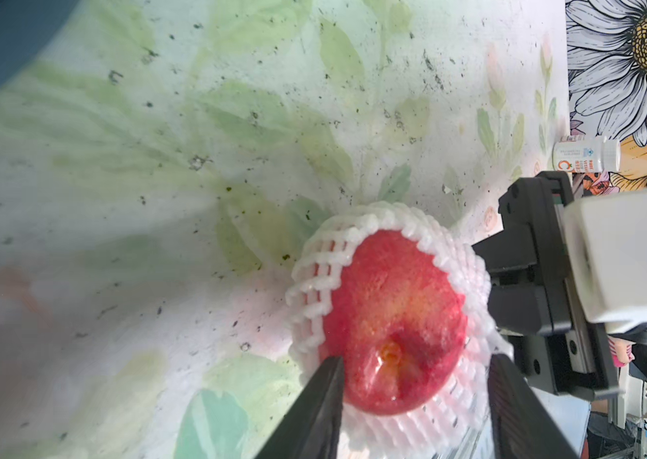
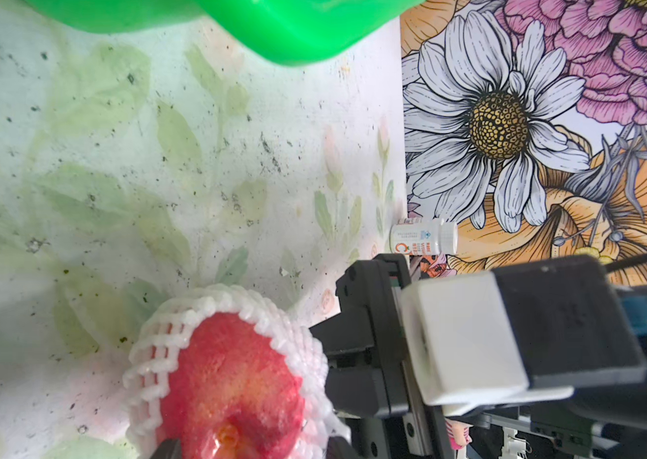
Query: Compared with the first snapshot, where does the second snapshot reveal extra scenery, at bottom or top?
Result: Top.
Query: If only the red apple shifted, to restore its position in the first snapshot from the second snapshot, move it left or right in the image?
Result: Right.
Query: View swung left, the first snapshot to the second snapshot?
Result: No.
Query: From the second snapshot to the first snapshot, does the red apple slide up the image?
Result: Yes.
